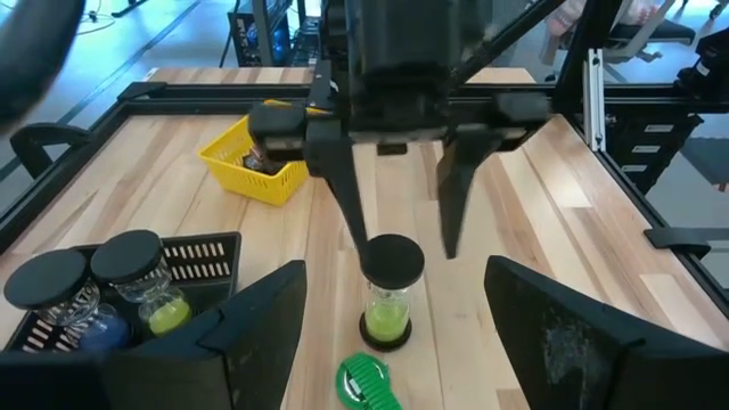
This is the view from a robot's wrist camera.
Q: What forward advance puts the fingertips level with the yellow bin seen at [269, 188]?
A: About 30.4 cm, forward only.
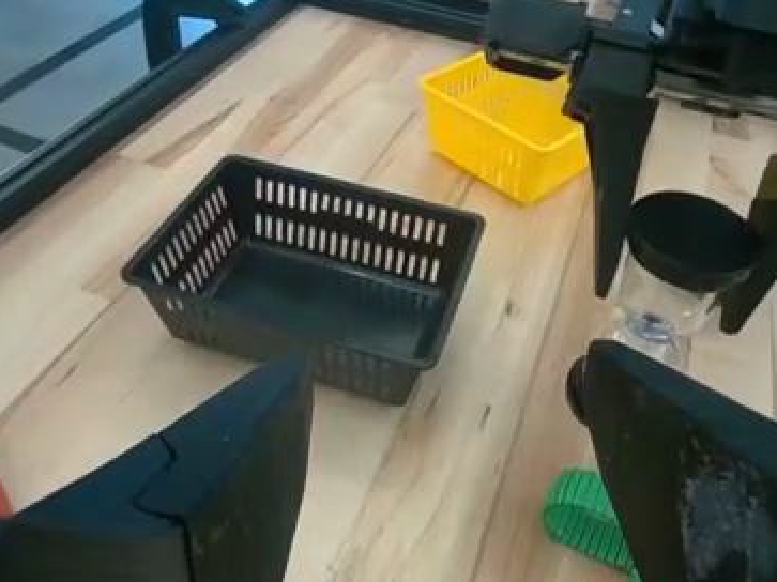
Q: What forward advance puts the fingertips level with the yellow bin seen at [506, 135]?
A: About 34.3 cm, forward only.
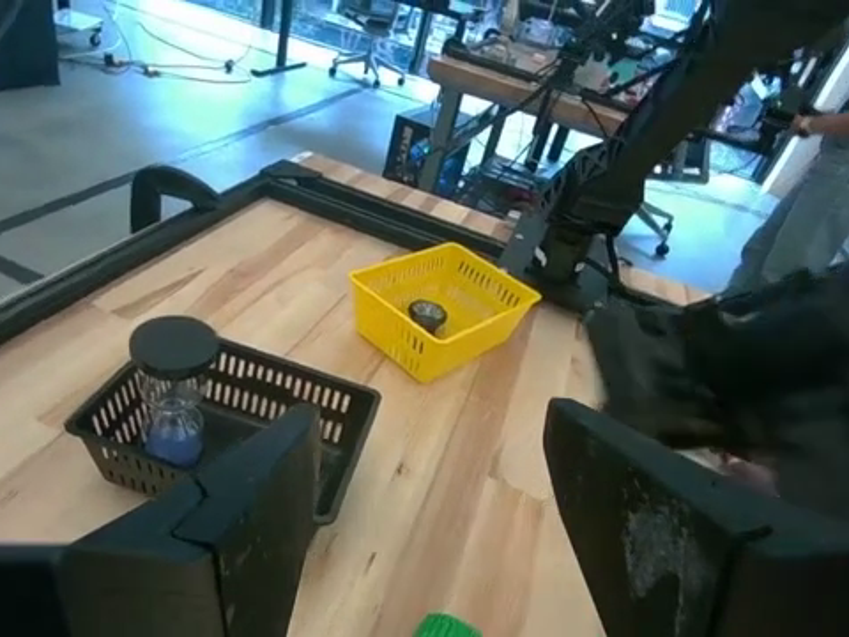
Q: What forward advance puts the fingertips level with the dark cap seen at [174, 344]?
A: About 18.5 cm, forward only.
